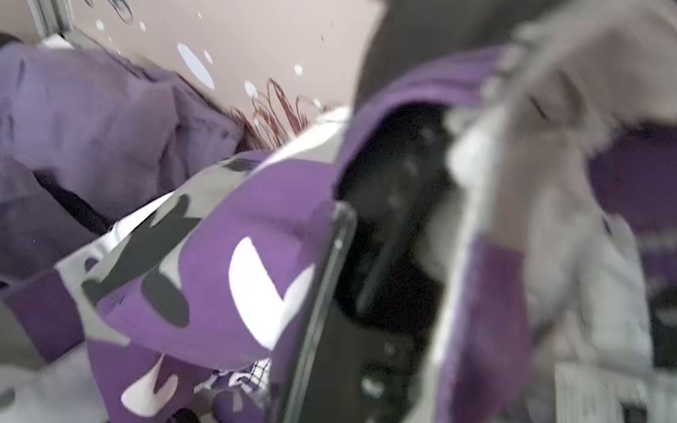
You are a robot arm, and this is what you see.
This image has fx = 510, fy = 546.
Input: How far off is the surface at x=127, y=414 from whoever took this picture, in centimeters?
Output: 28.3 cm
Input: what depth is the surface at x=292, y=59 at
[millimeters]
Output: 519 mm
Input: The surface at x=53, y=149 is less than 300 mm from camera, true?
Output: Nope
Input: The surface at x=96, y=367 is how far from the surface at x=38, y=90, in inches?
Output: 10.8 in
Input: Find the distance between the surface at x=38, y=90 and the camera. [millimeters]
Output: 438 mm
